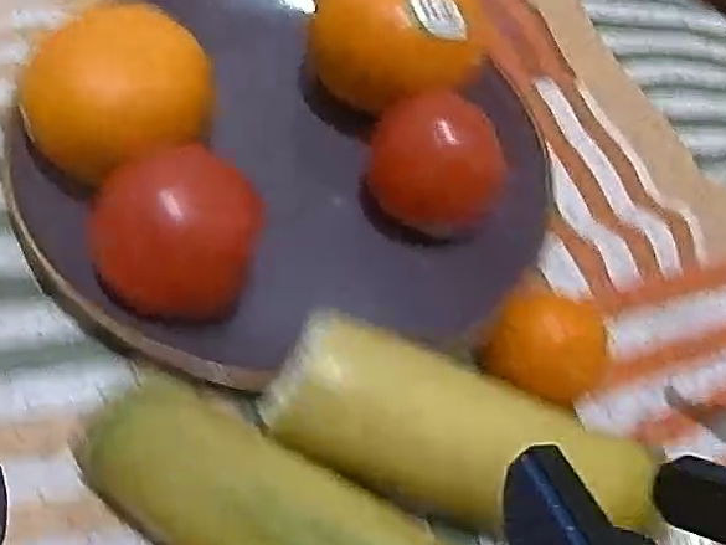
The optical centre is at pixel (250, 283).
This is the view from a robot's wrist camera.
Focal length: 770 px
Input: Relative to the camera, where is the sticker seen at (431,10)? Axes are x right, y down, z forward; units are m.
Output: [0.059, -0.084, 0.249]
